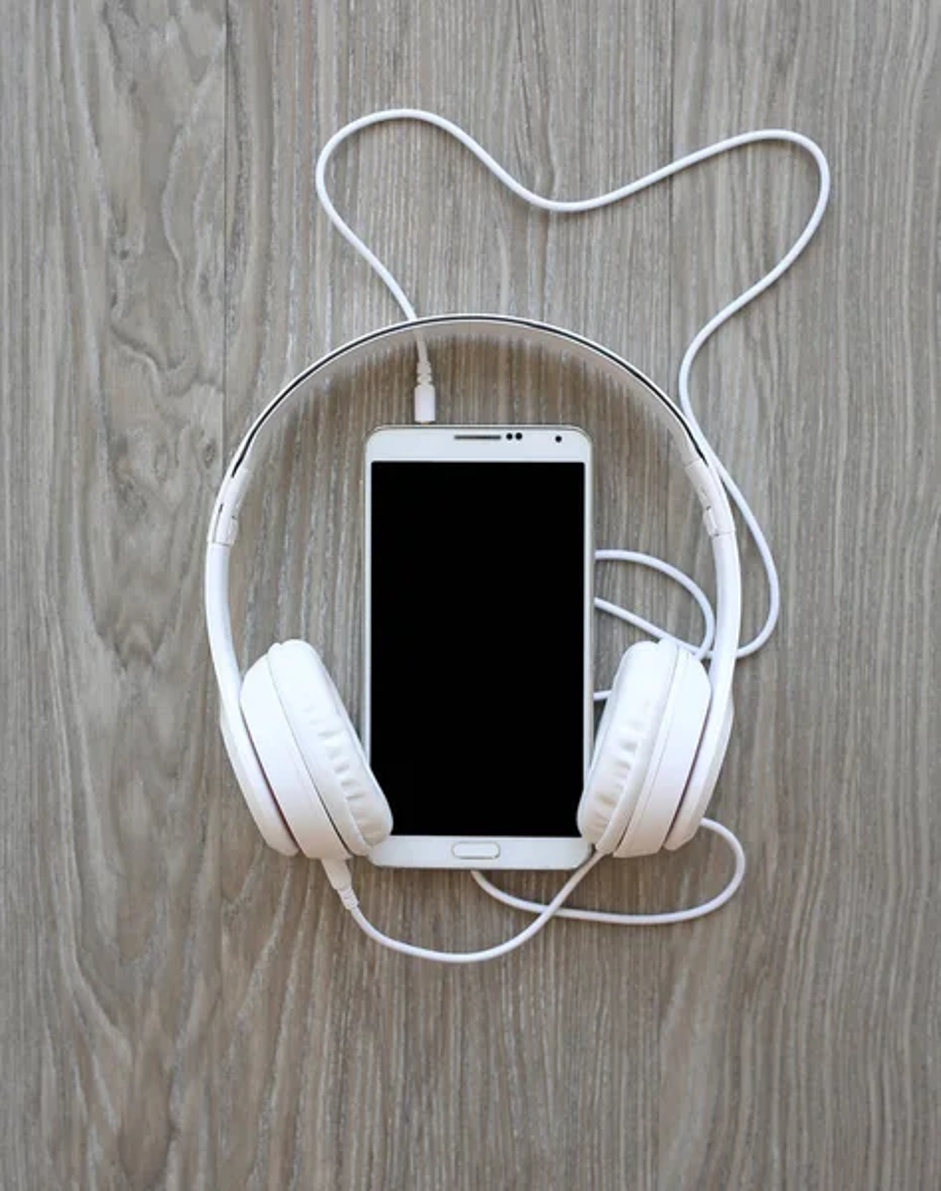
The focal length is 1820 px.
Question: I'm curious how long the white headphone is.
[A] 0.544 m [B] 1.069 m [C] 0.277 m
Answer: [C]

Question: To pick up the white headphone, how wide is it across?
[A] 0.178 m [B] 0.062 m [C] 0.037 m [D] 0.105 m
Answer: [A]

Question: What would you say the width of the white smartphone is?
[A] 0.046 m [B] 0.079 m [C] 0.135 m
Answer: [B]

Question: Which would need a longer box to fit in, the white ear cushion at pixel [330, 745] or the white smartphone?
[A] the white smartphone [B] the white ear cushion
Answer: [A]

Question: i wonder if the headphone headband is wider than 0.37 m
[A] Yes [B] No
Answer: [B]

